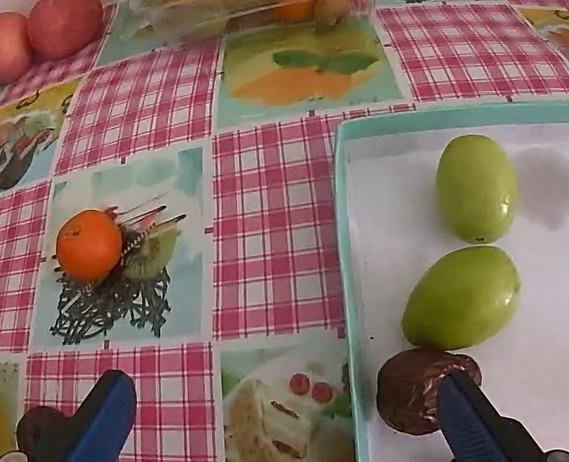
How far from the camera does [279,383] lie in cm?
18.2

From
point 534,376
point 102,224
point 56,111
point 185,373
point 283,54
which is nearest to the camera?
point 534,376

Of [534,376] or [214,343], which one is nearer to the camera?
[534,376]

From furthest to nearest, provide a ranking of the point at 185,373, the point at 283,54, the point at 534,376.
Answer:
the point at 283,54 → the point at 185,373 → the point at 534,376

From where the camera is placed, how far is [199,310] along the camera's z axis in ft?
0.673

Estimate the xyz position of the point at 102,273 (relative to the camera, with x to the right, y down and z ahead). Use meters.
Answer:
(-0.098, 0.022, 0.213)

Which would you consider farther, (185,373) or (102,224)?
(102,224)

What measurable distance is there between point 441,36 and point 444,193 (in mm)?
153

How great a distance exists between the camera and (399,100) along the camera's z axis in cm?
23.6

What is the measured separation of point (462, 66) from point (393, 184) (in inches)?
4.21

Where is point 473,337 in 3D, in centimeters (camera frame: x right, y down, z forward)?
(7.4, 4.0, 14.9)

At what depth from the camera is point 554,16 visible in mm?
270

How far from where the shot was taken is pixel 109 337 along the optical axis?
0.679 ft

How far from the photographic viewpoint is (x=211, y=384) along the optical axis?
0.612ft

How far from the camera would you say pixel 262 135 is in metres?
0.244

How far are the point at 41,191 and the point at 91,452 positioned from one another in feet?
0.800

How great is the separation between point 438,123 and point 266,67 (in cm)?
12.8

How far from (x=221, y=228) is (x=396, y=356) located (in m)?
0.117

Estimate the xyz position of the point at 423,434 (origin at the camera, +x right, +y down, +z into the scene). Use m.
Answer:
(0.053, 0.077, 0.141)

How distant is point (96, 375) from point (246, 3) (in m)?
0.252

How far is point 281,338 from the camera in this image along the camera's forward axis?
0.626 ft

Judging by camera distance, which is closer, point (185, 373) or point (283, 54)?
point (185, 373)

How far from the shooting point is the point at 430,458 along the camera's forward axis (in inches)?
5.92
